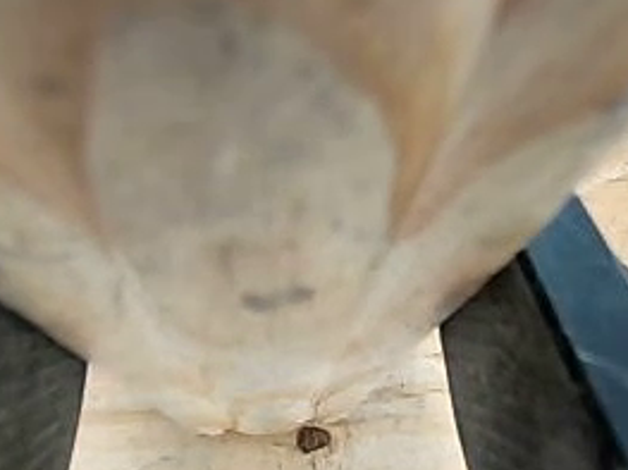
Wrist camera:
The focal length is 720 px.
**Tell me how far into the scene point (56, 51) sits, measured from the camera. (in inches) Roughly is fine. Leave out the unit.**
2

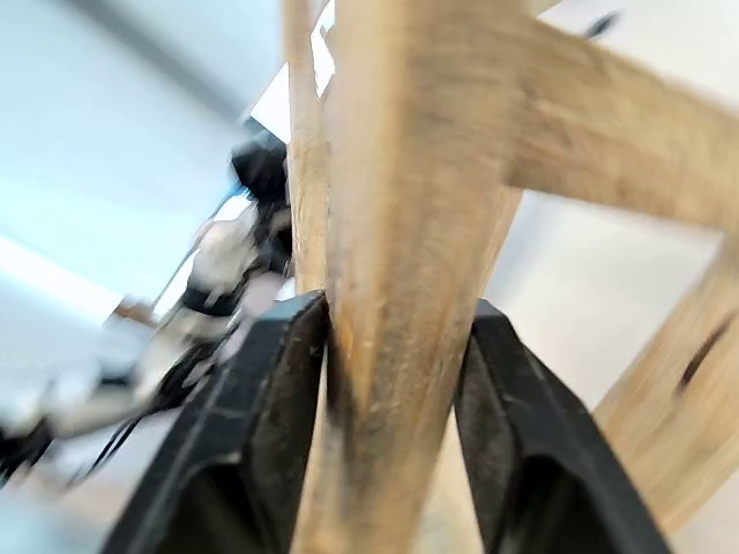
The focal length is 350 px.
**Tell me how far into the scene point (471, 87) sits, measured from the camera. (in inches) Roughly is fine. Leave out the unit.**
2

